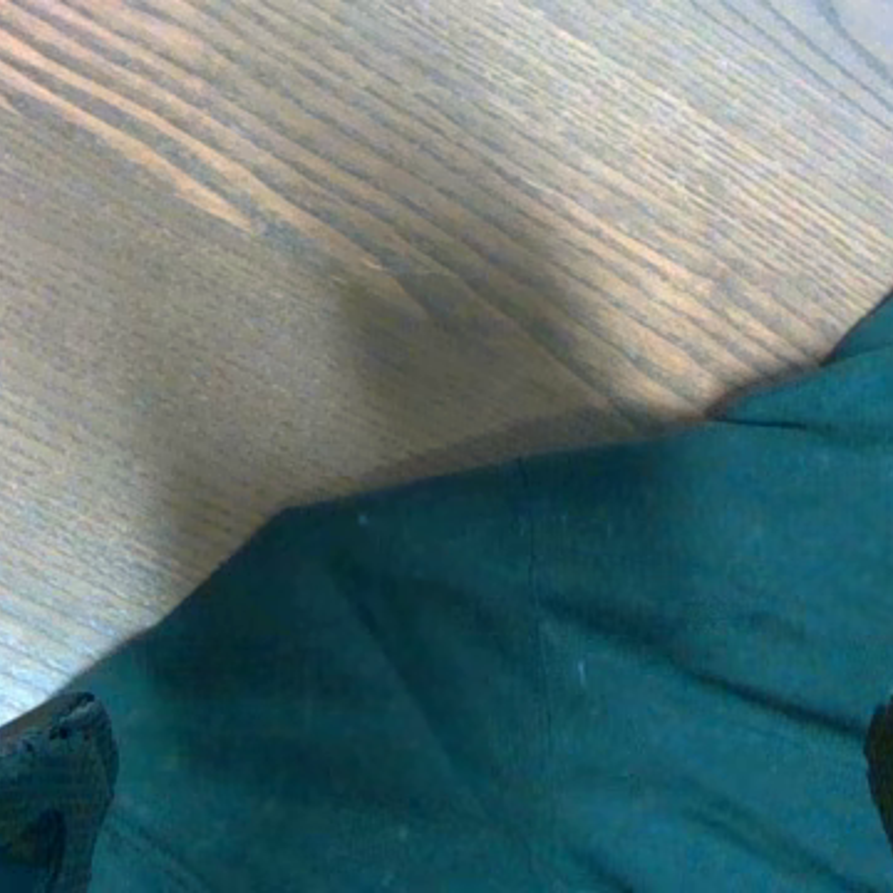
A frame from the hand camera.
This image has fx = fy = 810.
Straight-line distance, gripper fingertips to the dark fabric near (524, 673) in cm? 15.2
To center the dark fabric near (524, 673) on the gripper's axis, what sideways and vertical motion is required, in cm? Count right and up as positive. [1.0, -9.6]
